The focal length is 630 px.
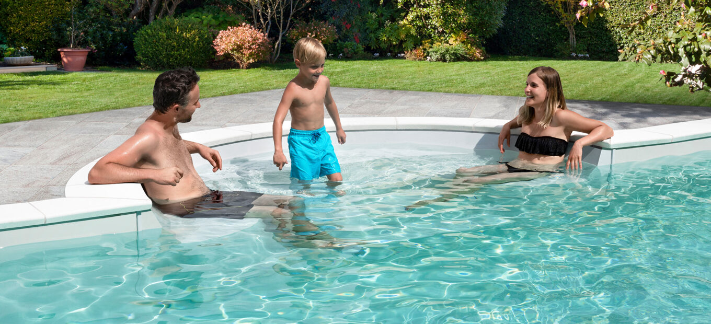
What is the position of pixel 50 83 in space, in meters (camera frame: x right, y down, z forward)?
(-5.72, -1.47, 11.84)

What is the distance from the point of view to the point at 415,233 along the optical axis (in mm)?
4574

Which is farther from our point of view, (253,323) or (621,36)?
(621,36)

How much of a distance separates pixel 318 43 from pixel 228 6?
1170 centimetres

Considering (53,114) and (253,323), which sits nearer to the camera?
(253,323)

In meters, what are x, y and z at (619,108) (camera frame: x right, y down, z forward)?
(3.83, -0.78, 9.15)

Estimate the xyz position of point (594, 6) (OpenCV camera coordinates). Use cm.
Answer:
(241, -157, 637)

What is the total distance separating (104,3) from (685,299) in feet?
48.6

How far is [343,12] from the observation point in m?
17.0

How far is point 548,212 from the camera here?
4.98 meters

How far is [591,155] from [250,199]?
11.1ft

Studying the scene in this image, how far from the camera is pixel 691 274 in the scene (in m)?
3.88

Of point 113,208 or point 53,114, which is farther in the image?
point 53,114

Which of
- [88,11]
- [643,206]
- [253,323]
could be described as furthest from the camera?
[88,11]

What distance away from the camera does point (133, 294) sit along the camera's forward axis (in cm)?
366

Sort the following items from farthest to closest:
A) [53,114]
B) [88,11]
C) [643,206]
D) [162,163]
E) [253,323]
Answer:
[88,11] > [53,114] > [643,206] > [162,163] > [253,323]

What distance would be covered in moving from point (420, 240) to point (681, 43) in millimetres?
4009

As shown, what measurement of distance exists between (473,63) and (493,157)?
368 inches

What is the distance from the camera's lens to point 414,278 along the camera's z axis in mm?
3893

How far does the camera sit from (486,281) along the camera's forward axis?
383cm

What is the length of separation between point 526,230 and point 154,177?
263 cm

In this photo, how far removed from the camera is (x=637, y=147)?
19.8 feet

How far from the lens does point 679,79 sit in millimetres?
7098
